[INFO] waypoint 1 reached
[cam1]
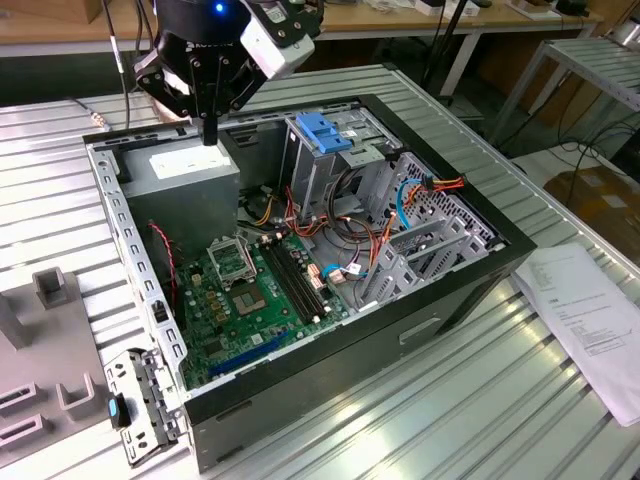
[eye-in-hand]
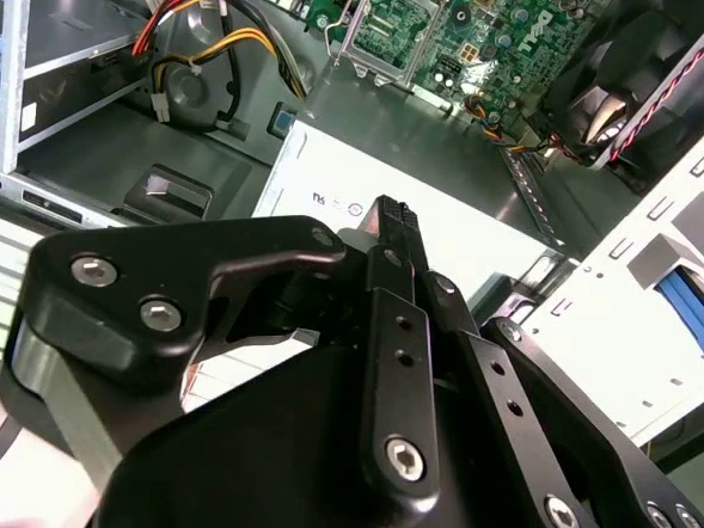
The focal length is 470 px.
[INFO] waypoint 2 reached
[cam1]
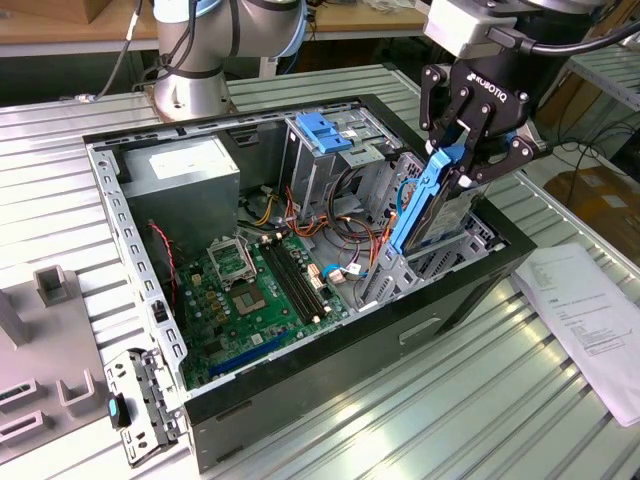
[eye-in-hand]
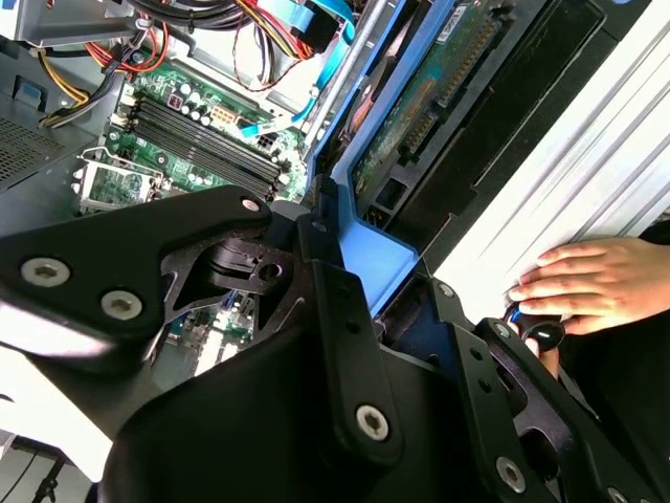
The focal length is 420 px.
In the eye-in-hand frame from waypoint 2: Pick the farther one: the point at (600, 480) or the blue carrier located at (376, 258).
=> the blue carrier located at (376, 258)
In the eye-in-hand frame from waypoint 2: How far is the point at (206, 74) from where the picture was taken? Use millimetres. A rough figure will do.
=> roughly 352 mm
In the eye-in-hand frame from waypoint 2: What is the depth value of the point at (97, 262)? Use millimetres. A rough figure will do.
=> roughly 69 mm
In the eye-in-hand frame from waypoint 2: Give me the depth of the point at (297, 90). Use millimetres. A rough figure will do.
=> roughly 360 mm
